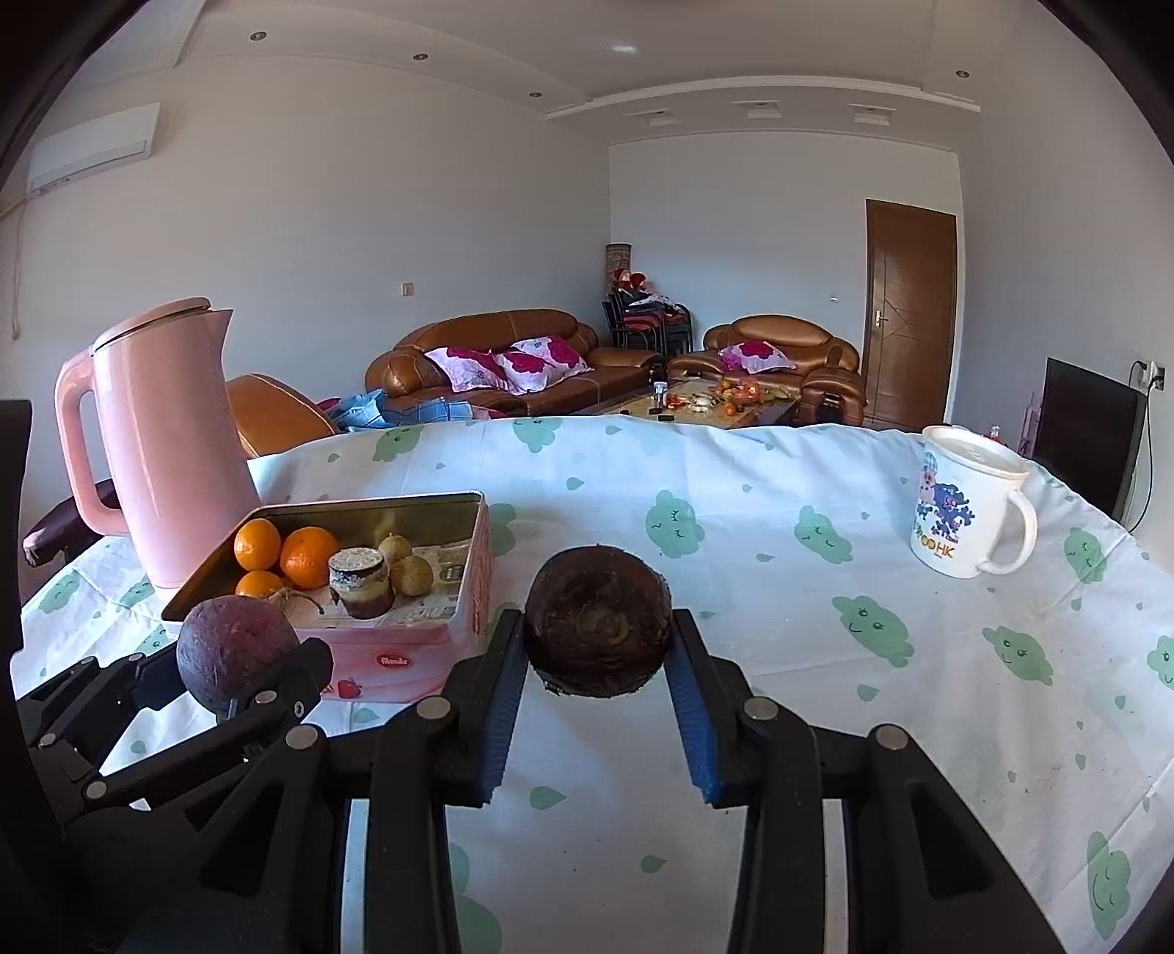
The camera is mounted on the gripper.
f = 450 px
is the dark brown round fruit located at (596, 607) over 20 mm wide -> Yes
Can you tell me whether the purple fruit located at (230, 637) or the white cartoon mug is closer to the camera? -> purple fruit
